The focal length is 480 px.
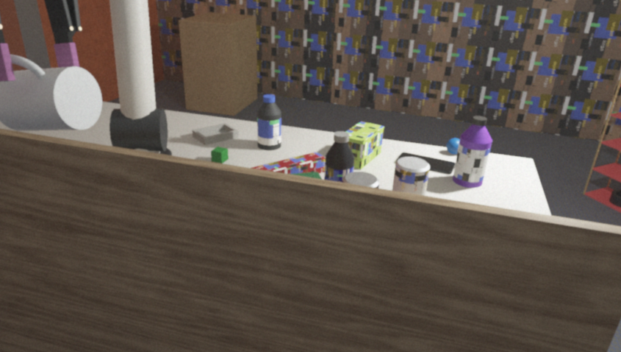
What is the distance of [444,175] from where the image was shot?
3.825ft

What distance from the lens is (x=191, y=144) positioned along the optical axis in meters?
1.285

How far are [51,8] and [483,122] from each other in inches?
33.53

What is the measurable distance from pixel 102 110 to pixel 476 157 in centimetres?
112.5

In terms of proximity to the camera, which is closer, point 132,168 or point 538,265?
point 538,265

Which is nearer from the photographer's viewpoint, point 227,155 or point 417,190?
point 417,190

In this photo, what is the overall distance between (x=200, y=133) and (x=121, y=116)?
268mm

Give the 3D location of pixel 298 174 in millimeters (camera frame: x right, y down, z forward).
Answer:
(-28, -4, 1066)

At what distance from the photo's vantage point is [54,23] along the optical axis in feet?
2.041

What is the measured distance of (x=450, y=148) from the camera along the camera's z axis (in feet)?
4.156

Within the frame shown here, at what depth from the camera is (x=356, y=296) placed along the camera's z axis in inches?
29.24

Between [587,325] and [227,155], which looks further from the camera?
[227,155]

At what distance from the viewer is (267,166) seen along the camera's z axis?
109.6 cm

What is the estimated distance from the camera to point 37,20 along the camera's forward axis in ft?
7.788

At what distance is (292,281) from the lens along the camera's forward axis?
766mm

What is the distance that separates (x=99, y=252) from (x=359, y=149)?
24.23 inches

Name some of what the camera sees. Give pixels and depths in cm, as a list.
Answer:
- cube (219,155): 117.3 cm
- box (365,143): 116.0 cm
- ball (453,146): 126.2 cm
- tray (214,133): 135.4 cm

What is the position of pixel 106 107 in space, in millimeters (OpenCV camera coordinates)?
(-654, -221, 1536)
